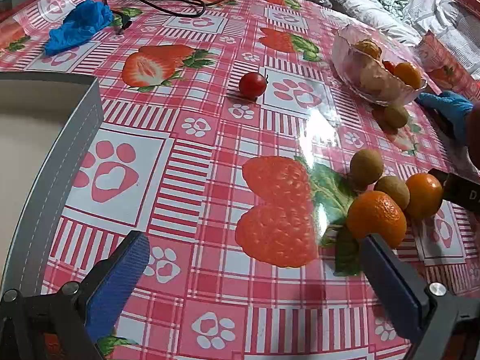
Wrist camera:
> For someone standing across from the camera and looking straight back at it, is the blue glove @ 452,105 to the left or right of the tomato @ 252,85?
left
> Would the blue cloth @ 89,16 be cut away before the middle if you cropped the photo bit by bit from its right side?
no
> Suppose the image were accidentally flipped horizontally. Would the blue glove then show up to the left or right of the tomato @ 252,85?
left
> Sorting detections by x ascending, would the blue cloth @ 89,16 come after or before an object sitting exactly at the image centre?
before
